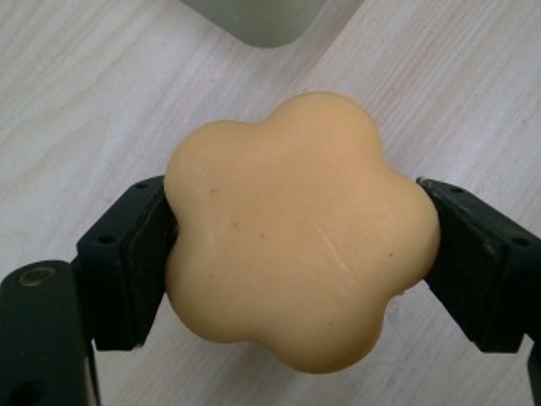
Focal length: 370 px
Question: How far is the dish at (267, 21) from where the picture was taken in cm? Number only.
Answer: 13.5

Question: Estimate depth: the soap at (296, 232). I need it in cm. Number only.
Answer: 7.7

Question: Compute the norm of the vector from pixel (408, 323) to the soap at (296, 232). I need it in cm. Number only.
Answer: 9.0

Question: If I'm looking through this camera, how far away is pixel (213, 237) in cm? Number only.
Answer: 7.7

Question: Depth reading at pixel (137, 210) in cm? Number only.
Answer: 8.0

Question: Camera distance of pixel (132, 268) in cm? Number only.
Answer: 7.0

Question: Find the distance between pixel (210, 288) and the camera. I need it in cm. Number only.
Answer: 7.5

